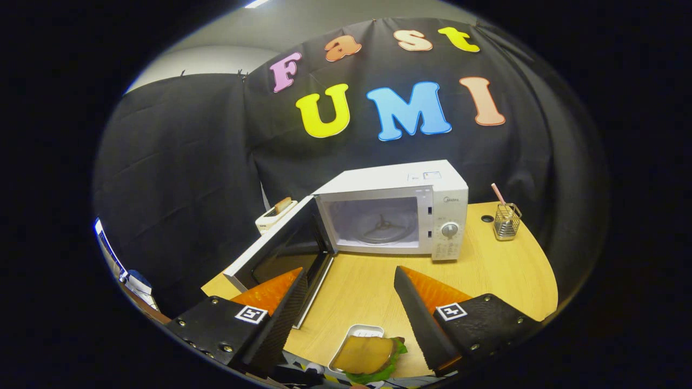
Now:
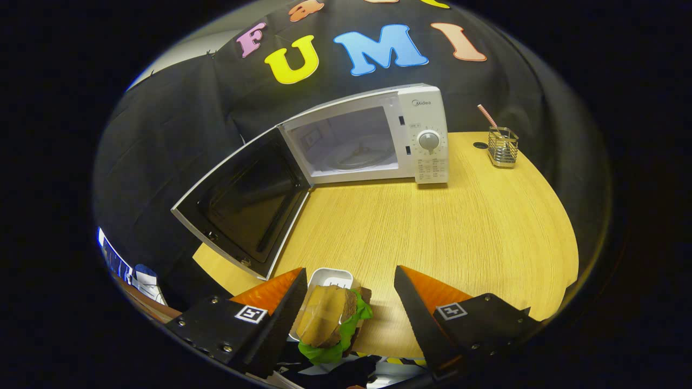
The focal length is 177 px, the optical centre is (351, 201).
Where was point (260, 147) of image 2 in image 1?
[300, 218]
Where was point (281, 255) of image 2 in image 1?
[308, 312]
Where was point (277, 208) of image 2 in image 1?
[308, 273]
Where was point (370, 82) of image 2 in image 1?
[394, 148]
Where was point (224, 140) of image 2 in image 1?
[243, 179]
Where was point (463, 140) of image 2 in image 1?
[473, 213]
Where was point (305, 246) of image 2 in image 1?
[333, 304]
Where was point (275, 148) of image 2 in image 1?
[311, 218]
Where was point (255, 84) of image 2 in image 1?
[284, 127]
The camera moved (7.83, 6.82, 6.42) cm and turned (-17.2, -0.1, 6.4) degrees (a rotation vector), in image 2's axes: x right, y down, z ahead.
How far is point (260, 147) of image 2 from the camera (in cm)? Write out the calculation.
In image 1: (300, 218)
Lens distortion: too large to triangulate
Depth by eye ≈ 32.5 cm
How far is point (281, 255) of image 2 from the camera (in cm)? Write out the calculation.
In image 1: (308, 312)
Lens distortion: too large to triangulate
Depth by eye ≈ 35.3 cm
